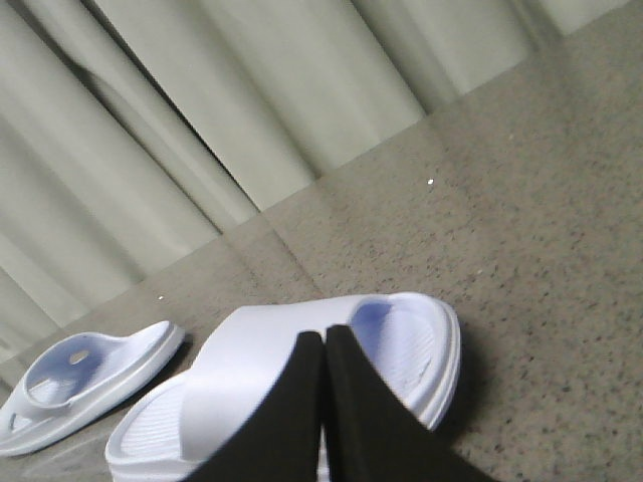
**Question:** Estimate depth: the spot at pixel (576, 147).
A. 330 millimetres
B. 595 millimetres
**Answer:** A

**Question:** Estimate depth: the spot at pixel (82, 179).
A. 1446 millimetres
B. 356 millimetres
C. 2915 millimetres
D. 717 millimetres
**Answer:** D

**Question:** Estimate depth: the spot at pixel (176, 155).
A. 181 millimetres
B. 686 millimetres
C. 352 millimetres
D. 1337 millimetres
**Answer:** B

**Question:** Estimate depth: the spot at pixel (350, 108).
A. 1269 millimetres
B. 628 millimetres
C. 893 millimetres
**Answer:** B

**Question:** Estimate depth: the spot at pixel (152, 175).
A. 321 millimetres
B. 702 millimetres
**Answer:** B

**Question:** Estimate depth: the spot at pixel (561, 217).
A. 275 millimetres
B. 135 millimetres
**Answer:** A

